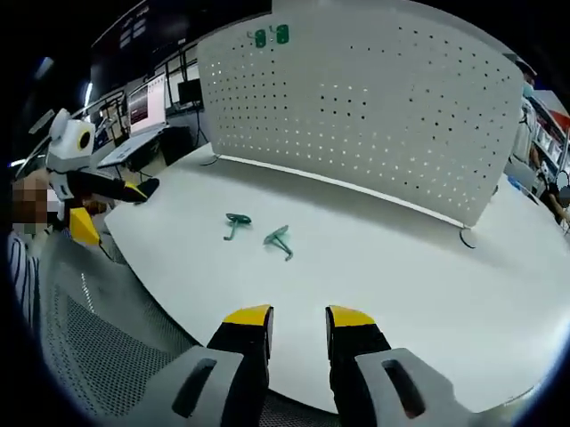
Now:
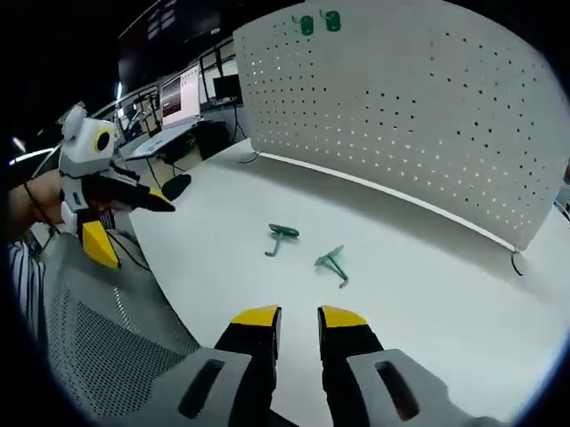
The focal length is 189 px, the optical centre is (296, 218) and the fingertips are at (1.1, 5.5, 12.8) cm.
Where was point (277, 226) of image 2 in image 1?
[233, 215]
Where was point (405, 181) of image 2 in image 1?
[357, 173]
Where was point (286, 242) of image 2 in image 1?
[240, 228]
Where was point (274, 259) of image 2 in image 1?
[230, 242]
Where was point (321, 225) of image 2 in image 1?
[271, 212]
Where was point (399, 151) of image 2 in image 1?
[351, 148]
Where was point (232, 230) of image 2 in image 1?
[196, 222]
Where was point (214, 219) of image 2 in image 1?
[180, 214]
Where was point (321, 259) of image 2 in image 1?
[268, 238]
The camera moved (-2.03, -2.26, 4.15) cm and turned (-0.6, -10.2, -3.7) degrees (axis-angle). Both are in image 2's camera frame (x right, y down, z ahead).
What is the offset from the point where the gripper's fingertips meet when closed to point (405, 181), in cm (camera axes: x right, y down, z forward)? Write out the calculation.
Match in image 1: (357, 173)
Lens distortion: too large to triangulate
Estimated depth: about 28.7 cm
Right of the camera: about 19.2 cm
Down from the camera: about -6.6 cm
Offset = (right, down, depth) - fingertips = (19.2, -6.6, 28.7) - (1.1, 5.5, 12.8) = (18.1, -12.1, 15.9) cm
Between the fingers? no
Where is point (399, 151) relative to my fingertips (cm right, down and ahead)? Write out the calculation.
Match in image 1: (351, 148)
Lens distortion: too large to triangulate
Estimated depth: about 26.5 cm
Right of the camera: about 17.1 cm
Down from the camera: about -11.1 cm
Offset = (right, down, depth) - fingertips = (17.1, -11.1, 26.5) - (1.1, 5.5, 12.8) = (16.0, -16.6, 13.7) cm
Between the fingers? no
